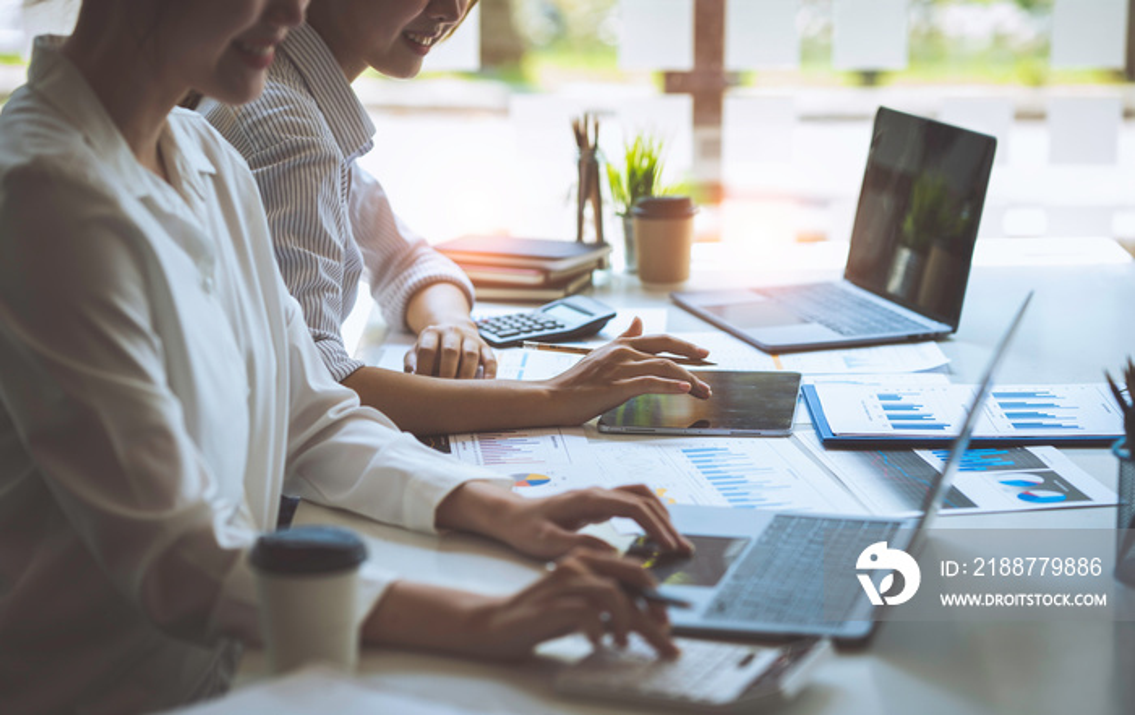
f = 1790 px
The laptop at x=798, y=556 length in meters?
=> 0.37
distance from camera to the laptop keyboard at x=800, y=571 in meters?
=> 1.37
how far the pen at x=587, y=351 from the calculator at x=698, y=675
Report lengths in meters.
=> 0.84
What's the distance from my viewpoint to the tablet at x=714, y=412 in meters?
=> 1.77
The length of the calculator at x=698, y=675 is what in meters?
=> 0.19
